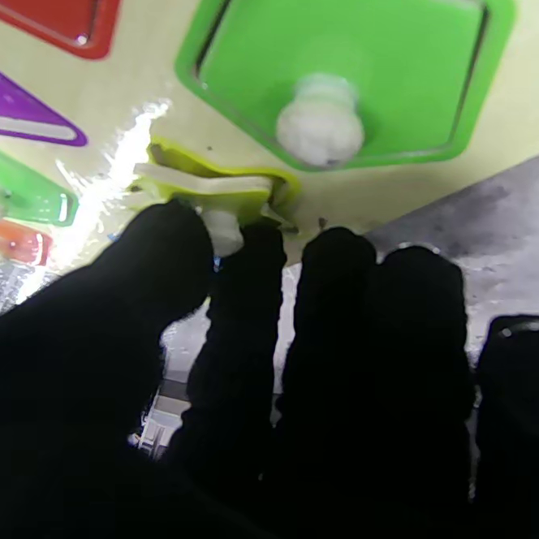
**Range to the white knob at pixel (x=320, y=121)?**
67 millimeters.

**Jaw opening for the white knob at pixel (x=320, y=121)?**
It measures about 13 millimeters.

